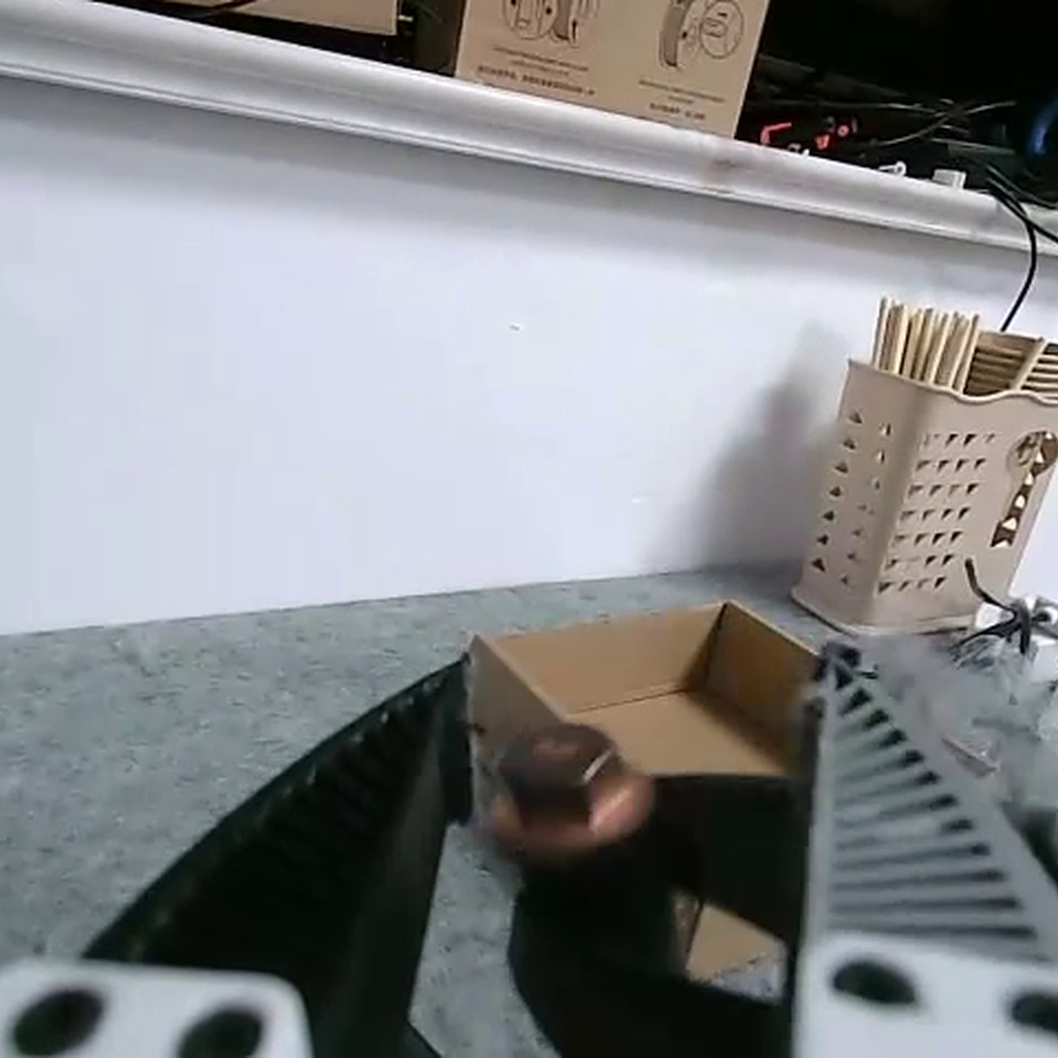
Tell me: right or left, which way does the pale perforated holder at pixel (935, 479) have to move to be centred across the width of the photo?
left
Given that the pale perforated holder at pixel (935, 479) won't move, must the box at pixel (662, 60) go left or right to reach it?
right
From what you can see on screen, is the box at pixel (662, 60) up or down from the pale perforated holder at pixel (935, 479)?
up
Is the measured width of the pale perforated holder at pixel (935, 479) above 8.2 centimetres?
yes
